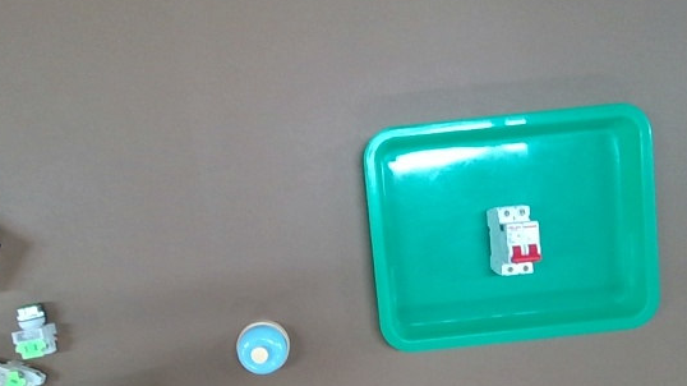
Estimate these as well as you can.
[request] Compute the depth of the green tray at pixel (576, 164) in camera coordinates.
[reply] 593 mm from the camera.
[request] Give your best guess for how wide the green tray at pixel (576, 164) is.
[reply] 333 mm, roughly.
